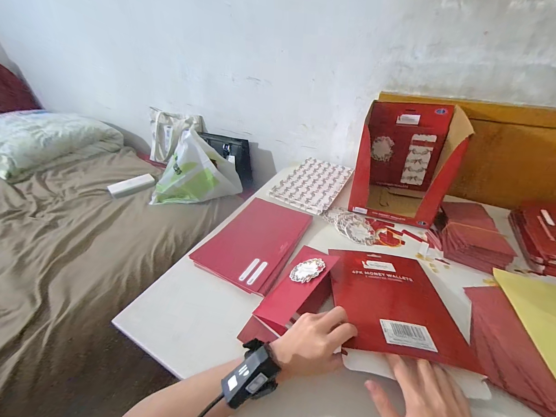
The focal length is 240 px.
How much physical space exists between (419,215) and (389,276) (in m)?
0.21

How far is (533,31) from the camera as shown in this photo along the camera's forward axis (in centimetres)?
52.8

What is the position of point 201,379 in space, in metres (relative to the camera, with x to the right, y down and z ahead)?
(-0.105, 0.233, 0.328)

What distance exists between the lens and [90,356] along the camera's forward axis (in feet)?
1.79

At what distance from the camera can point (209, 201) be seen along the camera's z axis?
2.995ft

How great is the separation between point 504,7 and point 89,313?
3.834 feet

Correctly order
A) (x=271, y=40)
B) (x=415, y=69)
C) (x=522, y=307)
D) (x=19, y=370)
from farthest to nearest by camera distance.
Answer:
1. (x=271, y=40)
2. (x=415, y=69)
3. (x=19, y=370)
4. (x=522, y=307)

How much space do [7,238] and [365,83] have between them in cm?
118.8

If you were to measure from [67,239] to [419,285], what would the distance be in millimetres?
974

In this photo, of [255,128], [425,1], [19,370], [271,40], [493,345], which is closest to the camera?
[493,345]

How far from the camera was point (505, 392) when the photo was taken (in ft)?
1.08

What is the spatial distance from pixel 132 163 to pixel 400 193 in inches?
45.58

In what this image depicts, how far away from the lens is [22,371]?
46.9cm

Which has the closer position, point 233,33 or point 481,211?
point 481,211

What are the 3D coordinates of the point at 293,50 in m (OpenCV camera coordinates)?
(0.050, -0.519, 0.788)

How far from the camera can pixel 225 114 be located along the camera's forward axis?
1.05 metres

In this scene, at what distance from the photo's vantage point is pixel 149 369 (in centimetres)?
60.6

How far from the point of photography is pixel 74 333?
53.0cm

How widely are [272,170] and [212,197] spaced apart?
305 millimetres

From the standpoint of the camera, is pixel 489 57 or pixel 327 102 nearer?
pixel 489 57

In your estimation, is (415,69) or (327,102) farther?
(327,102)

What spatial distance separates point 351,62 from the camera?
725mm

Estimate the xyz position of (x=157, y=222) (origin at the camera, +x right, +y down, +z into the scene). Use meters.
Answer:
(-0.403, 0.048, 0.804)
